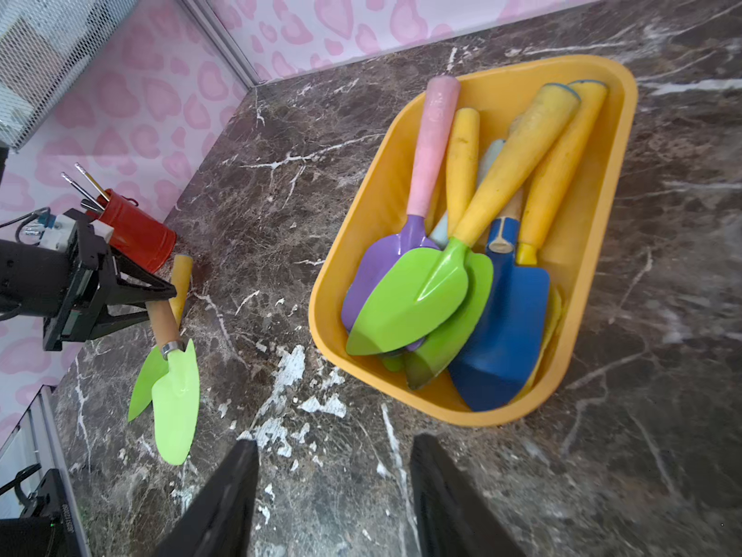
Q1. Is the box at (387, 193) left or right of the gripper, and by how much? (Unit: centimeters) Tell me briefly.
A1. 5.2 centimeters right.

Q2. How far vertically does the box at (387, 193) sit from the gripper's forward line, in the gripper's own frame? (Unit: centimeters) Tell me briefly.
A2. Estimate: 2.7 centimeters up.

